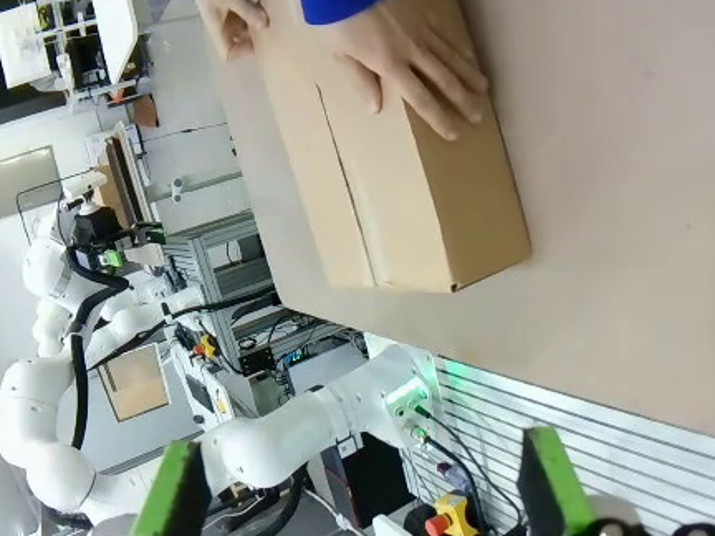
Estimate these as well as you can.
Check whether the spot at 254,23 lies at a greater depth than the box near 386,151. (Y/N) Y.
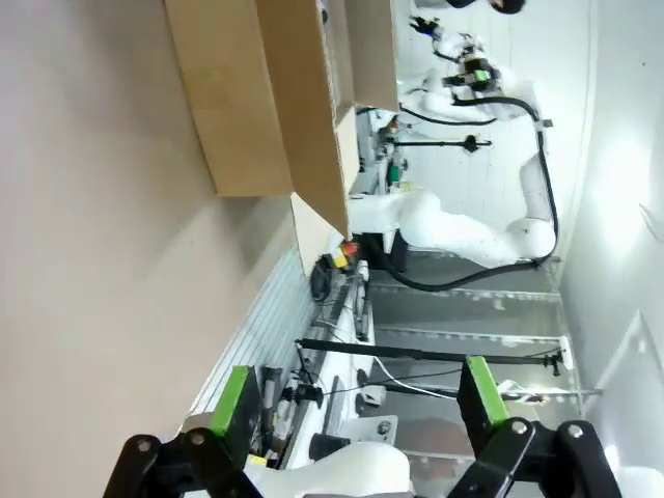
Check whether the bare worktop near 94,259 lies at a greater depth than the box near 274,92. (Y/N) N.
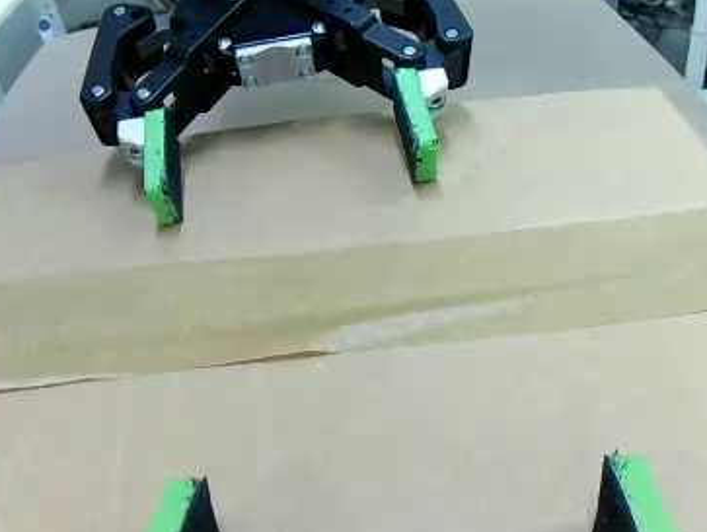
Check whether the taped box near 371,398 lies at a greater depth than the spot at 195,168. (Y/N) N.
